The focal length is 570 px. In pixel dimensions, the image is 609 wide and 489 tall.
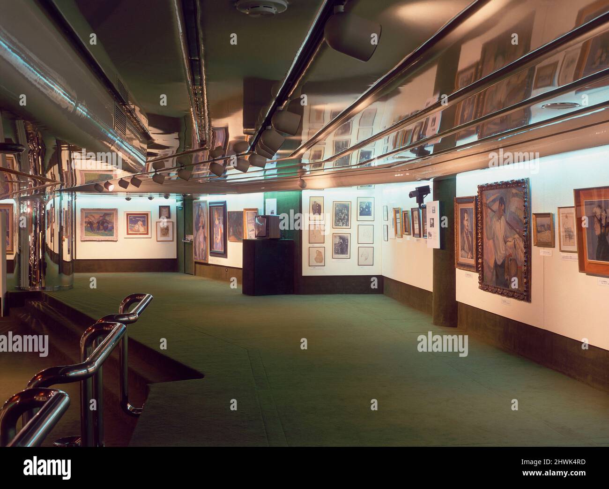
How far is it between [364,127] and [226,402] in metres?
3.41

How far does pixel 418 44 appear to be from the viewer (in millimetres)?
3541

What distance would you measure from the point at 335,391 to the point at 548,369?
9.62ft

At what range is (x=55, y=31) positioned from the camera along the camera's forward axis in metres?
3.42

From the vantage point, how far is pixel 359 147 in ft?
27.4

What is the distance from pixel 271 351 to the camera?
813 cm

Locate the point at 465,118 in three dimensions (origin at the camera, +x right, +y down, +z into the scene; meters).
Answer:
(1.62, -1.26, 5.77)

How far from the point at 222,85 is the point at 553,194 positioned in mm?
4534

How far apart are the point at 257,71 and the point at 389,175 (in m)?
7.30

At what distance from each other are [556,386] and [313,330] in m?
4.20

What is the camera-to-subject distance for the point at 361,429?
5.08 metres

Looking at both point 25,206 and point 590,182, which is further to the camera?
point 25,206

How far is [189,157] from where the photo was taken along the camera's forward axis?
9500 millimetres

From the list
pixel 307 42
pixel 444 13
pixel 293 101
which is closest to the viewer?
pixel 444 13

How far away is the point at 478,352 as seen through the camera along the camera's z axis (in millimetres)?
8164

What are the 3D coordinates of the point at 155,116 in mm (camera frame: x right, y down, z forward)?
(-1550, -1329, 5969)

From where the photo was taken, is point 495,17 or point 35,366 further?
point 35,366

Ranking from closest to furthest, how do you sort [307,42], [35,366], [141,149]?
[307,42], [141,149], [35,366]

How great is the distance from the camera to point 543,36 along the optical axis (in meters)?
3.27

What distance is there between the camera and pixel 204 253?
19.2 meters

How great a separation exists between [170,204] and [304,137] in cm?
1447

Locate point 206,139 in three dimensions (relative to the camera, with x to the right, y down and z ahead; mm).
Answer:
(-1277, -1366, 7512)
